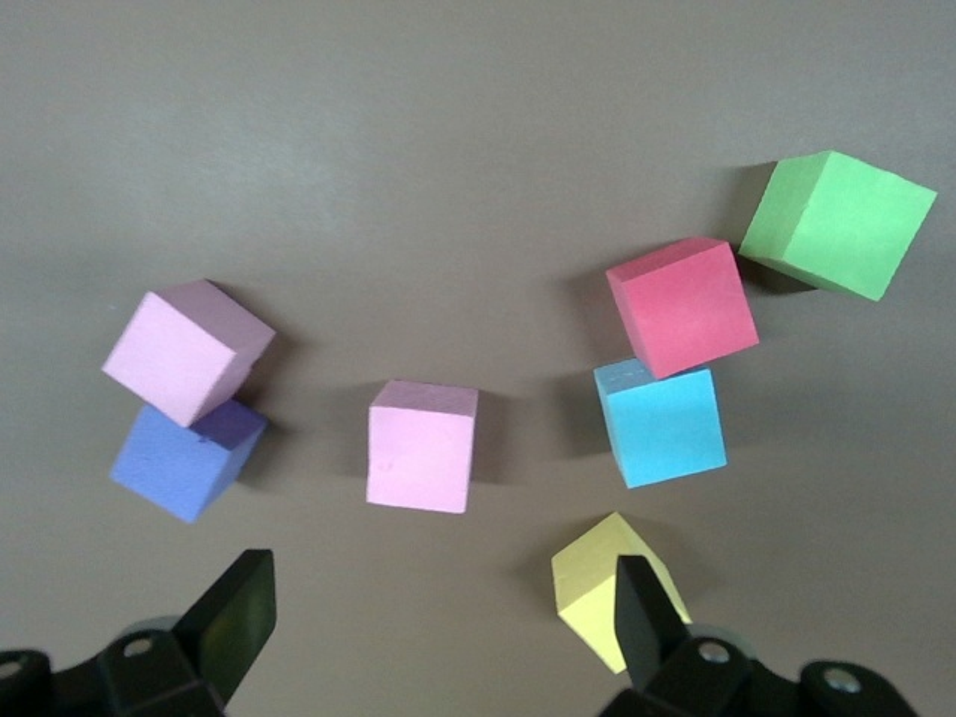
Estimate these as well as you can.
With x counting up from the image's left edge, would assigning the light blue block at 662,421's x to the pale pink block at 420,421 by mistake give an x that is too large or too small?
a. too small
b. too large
b
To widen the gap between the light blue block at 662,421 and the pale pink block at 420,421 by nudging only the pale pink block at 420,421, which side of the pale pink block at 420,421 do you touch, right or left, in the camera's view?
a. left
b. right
b
